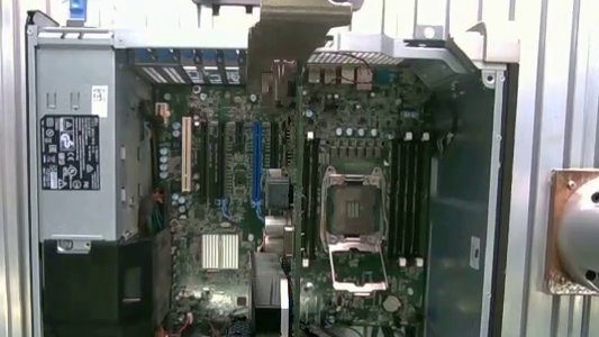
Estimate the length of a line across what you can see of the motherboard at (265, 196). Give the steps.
Actual size ≈ 30.9 cm
Opposite edges: (166, 196), (427, 196)
Size in the image = 427 − 166 = 261 px
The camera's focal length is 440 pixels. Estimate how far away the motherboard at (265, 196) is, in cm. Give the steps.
Distance = focal length × actual size / size in the image = 440 × 30.9 / 261 = 52.1 cm
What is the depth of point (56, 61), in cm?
36.8
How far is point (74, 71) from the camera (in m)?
0.369
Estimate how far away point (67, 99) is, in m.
0.371
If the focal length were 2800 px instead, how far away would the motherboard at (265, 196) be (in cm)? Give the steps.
Distance = focal length × actual size / size in the image = 2800 × 30.9 / 261 = 331.5 cm
